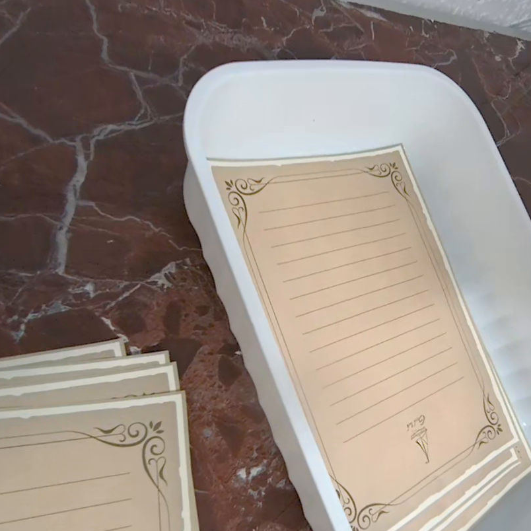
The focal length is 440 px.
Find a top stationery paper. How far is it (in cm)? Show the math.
Position in the image: (403, 399)
Endpoints: (308, 159), (440, 494)
Size in the image = sqrt((440 - 308)^2 + (494 - 159)^2) = 360 px
Real size: about 25.1 cm
Distance = focal length * real size / size in the image = 440 * 25.1 / 360 = 30.7 cm
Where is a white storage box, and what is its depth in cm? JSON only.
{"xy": [262, 110], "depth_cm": 27.5}
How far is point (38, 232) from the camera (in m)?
0.238
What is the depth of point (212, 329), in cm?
27.1
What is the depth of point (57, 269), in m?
0.238
